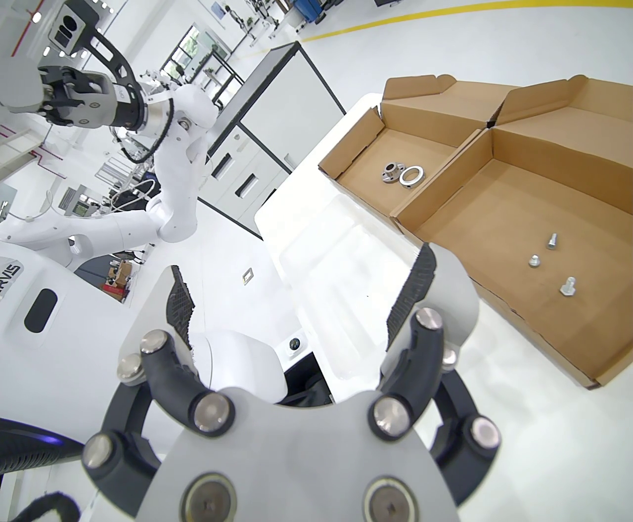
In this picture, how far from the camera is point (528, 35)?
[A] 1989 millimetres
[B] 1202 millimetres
[B]
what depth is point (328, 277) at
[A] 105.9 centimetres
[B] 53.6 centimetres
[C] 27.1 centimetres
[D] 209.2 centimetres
[B]
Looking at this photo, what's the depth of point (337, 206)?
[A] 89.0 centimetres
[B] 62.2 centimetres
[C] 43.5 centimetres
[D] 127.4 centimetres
[B]
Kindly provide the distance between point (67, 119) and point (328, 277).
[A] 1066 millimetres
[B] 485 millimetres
[B]
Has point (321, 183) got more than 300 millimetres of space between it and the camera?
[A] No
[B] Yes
[B]
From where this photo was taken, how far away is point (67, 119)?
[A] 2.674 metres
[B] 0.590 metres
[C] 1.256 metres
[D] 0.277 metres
[D]
